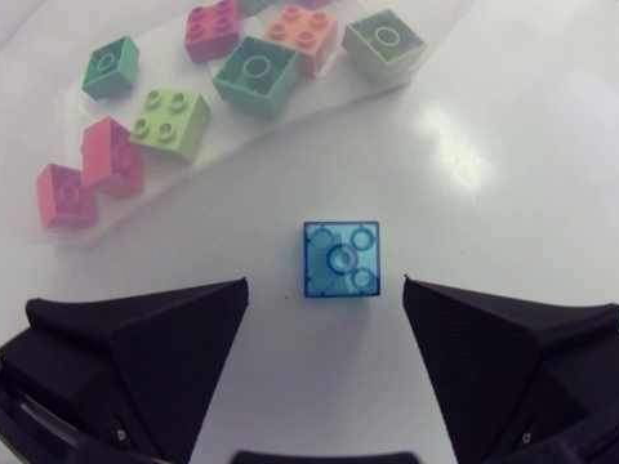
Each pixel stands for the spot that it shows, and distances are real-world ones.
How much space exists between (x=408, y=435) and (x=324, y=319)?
85mm

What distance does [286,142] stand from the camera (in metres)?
0.14

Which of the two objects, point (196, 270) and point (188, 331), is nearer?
point (188, 331)

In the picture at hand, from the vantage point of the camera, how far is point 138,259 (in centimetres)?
13.7

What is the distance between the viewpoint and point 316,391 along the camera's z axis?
0.426 ft

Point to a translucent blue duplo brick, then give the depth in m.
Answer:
(342,259), 0.117 m

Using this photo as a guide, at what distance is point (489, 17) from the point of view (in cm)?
14.8

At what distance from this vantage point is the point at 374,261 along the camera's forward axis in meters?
0.12

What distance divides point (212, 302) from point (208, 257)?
0.06 metres

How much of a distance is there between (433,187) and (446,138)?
30 millimetres

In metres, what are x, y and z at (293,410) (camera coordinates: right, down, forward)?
(-0.009, 0.091, 0.129)

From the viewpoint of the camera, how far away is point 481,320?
6.0cm

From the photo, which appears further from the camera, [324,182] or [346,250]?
[324,182]

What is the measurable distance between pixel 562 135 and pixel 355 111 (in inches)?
6.04

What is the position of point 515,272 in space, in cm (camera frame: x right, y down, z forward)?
(11.3, 2.5, 13.2)

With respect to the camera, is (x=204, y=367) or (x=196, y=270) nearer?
(x=204, y=367)

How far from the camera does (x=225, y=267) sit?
0.14 meters

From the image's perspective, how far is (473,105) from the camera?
141 millimetres

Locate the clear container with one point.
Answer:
(261, 129)
